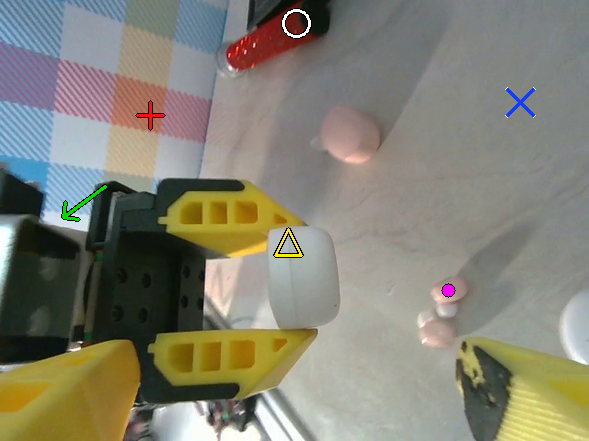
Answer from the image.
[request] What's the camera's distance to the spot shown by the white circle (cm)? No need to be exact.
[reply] 36 cm
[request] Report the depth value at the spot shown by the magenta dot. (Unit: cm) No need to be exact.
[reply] 22 cm
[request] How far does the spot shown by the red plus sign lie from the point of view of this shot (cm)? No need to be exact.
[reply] 69 cm
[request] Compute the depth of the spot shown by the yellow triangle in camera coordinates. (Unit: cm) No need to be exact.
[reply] 13 cm
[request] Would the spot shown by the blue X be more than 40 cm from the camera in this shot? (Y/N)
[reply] N
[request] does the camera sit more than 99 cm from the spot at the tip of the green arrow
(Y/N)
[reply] N
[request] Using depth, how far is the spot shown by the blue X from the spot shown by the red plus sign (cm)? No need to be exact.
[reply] 64 cm
